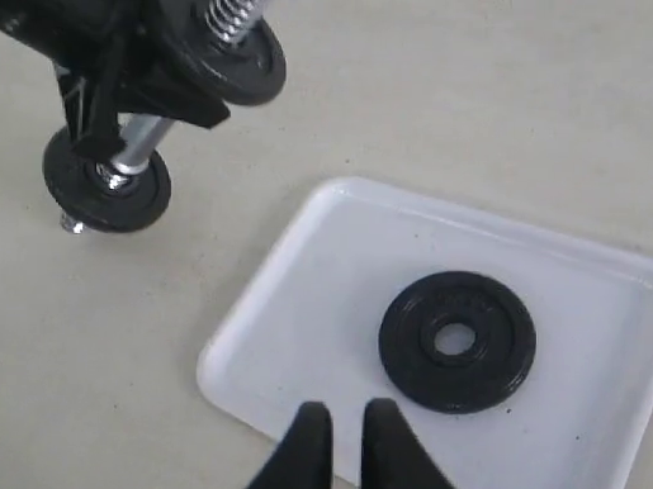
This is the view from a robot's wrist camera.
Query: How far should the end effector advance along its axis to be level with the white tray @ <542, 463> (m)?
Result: Roughly 0.178 meters
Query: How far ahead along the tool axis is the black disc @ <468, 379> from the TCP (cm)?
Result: Roughly 21.3 centimeters
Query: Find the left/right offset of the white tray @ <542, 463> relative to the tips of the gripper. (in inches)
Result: Right by 4.2 inches
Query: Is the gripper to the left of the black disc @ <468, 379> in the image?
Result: Yes
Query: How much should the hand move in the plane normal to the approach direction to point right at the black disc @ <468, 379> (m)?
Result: Right by 0.072 meters and down by 0.108 meters
